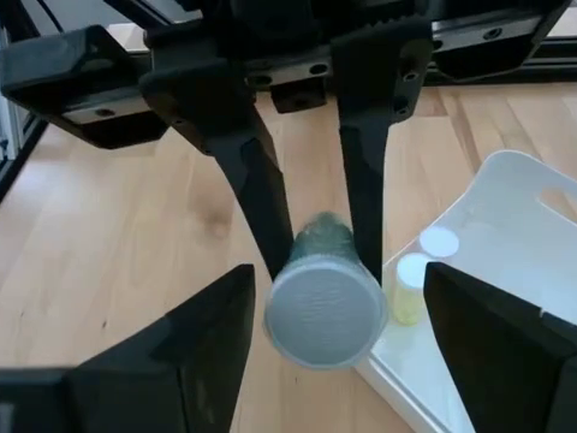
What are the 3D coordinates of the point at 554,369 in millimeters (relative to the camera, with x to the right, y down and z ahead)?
(43, 25, 59)

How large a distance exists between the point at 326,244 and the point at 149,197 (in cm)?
32.4

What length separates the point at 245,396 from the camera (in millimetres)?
271

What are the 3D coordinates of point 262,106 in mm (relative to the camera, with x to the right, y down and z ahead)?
(-30, -132, 470)

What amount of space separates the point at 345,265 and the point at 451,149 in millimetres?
370

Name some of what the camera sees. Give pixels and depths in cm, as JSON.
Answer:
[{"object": "white cap", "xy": [323, 309], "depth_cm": 8.8}, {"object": "yellow-green bottle", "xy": [409, 295], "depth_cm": 25.7}]

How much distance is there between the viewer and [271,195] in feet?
0.40

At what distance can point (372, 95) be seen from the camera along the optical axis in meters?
0.12

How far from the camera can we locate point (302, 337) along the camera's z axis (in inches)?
3.65

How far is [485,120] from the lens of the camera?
43.2 centimetres

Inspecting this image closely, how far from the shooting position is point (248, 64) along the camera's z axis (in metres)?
0.14

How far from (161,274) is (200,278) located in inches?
1.32

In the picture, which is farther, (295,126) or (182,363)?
(295,126)

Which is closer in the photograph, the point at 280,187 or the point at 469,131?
the point at 280,187

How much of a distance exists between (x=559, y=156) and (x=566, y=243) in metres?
0.14

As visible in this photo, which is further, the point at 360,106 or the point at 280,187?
the point at 280,187

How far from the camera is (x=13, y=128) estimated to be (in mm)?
434

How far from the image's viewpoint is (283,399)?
0.27 meters
